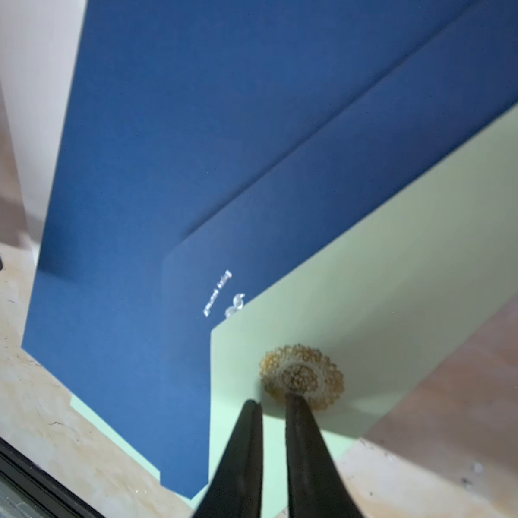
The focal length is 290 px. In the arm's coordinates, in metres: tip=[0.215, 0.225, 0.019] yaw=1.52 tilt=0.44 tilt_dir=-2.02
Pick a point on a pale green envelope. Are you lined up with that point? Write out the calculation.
Pale green envelope: at (388, 299)
Where the gripper would land: (280, 404)
Error right in the picture ~ 0.030 m
Error up in the picture ~ 0.042 m
Picture right, in the arm's axes = (cos(yaw), sin(yaw)) = (cos(1.52), sin(1.52)) = (0.051, 0.999)
Picture up, in the arm's axes = (-sin(yaw), cos(yaw)) = (-0.999, 0.051)
Move = error right * picture right + error up * picture up = 0.030 * (0.051, 0.999) + 0.042 * (-0.999, 0.051) = (-0.040, 0.032) m
New position = tip + move = (0.215, 0.225) + (-0.040, 0.032) = (0.175, 0.257) m
Length of the move = sqrt((-0.040)**2 + 0.032**2) = 0.051 m
Lined up (within 0.02 m)? 0.051 >= 0.02, so no
